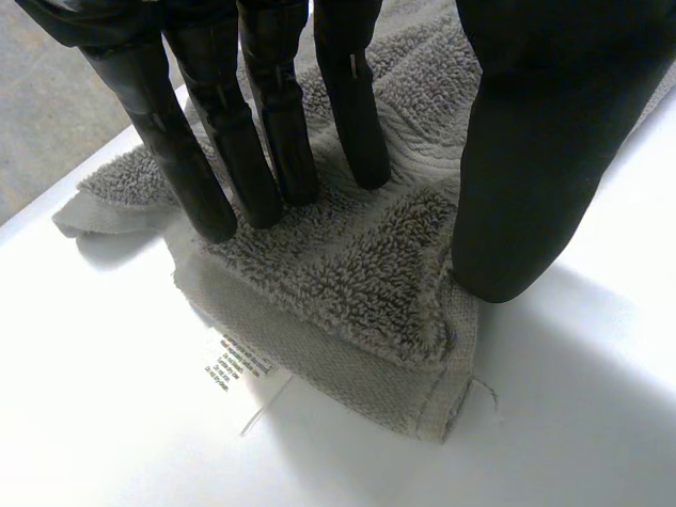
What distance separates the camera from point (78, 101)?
22.76 inches

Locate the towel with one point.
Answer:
[360, 274]

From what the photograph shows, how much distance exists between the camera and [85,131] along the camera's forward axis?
595mm

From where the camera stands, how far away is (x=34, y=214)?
21.06 inches

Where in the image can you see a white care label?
(233, 366)

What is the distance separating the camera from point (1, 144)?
0.56 metres

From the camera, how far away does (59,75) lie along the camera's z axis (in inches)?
21.93

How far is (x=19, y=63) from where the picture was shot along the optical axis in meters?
0.53
